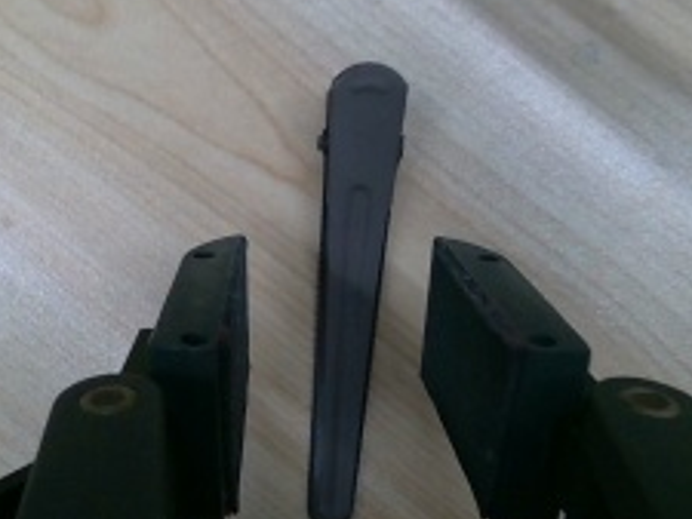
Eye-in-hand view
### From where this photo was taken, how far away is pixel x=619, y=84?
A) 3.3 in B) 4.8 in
B

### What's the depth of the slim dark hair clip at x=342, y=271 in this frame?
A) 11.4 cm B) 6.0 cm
A

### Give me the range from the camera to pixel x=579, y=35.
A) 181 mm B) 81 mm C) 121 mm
C

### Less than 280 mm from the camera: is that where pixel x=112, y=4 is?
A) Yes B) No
A

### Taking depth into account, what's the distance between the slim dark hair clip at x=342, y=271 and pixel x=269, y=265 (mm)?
14 mm.

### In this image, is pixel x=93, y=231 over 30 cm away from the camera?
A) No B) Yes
A

